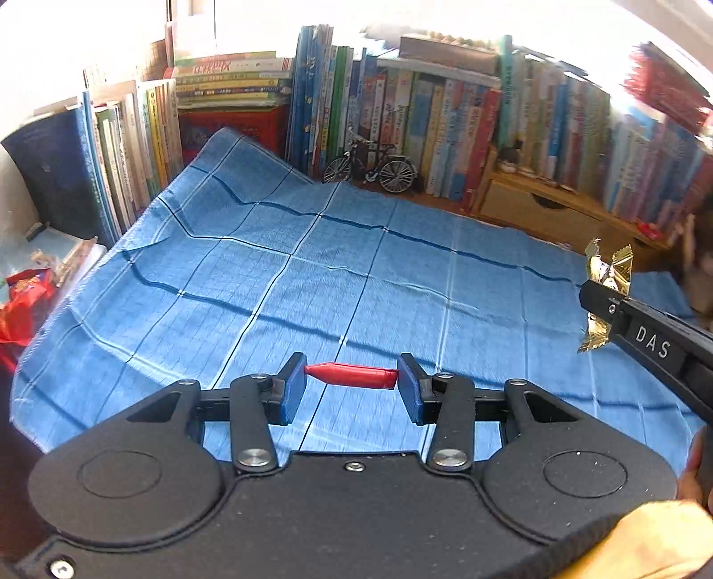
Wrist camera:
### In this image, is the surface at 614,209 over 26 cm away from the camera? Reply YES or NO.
YES

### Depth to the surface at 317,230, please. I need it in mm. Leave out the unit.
495

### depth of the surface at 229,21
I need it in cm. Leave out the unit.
62.0

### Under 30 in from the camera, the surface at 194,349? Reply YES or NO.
YES

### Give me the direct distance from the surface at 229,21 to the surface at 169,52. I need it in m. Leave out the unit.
0.180

